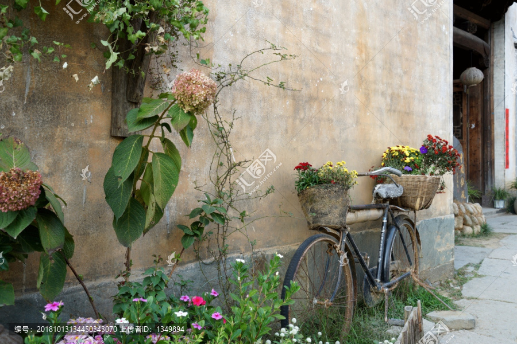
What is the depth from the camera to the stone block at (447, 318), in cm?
337.7
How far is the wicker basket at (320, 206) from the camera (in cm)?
271.5
